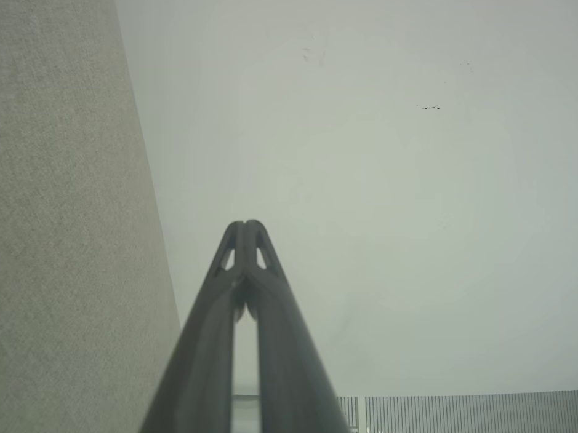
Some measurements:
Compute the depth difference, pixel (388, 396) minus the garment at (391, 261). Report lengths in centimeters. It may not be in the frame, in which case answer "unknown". unknown
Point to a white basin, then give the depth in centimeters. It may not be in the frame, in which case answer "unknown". unknown
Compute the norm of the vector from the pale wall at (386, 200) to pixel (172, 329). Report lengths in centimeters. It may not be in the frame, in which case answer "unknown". 53.5
